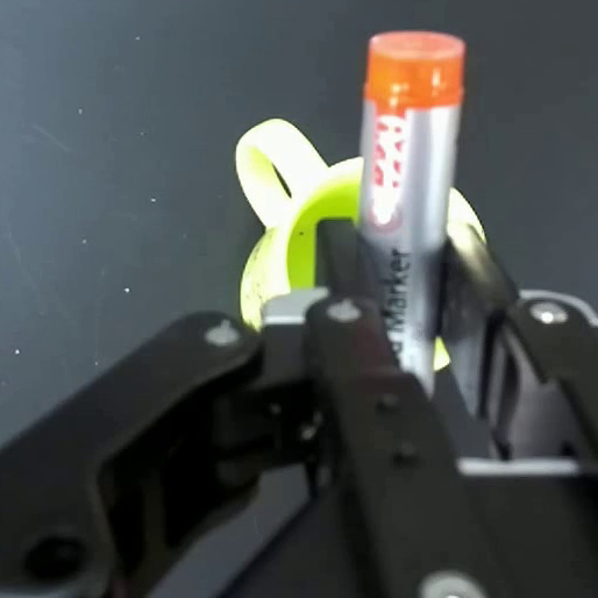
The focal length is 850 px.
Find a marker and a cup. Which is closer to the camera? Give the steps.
Marker: at (412, 87), depth ≈ 15.0 cm
Cup: at (298, 189), depth ≈ 34.5 cm
Depths: 15.0 < 34.5
Closer to the camera: marker
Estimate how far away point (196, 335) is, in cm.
11.9
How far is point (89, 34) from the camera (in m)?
0.43
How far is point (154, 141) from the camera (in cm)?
42.1
